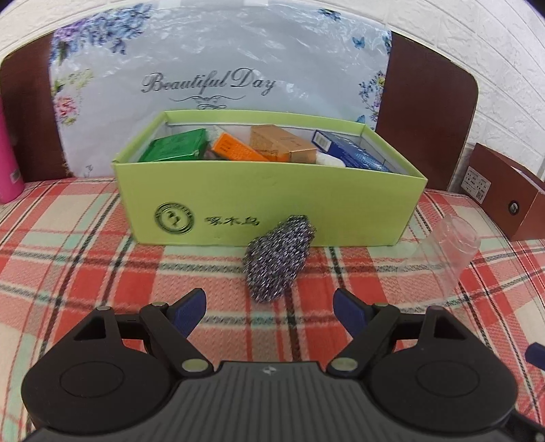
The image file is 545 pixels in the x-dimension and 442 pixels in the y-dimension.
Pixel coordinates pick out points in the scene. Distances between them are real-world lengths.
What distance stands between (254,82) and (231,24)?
0.276 feet

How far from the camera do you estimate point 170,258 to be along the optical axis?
21.5 cm

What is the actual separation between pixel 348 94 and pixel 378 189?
6.87 inches

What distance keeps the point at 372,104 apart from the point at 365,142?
6.1cm

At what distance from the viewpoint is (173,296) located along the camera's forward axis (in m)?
0.187

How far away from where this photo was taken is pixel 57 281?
172 mm

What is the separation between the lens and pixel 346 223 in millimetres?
226

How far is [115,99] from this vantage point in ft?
0.853

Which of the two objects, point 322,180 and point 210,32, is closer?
point 322,180

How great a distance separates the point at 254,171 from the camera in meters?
0.182

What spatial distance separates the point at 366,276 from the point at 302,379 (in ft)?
0.616

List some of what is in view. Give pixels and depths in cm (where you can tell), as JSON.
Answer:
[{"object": "plastic cup", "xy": [446, 252]}, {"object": "green box", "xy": [269, 201], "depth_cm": 20.1}, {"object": "scourer", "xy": [278, 258], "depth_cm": 18.5}]

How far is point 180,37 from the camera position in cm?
22.6

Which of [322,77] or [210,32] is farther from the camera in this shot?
[322,77]

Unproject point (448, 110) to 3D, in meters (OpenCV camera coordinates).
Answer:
(0.299, -0.199, 0.307)

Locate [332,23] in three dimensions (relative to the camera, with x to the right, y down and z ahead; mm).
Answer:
(80, -260, 230)

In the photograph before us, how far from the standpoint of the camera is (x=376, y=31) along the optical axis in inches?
9.27

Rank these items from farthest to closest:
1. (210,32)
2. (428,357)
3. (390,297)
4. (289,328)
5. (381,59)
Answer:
(381,59) > (210,32) > (390,297) > (289,328) > (428,357)
